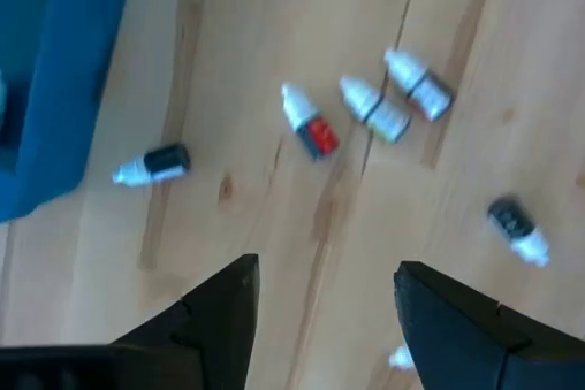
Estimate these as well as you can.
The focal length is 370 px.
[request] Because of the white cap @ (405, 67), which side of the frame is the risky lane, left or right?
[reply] right
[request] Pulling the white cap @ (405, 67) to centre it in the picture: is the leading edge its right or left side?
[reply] left
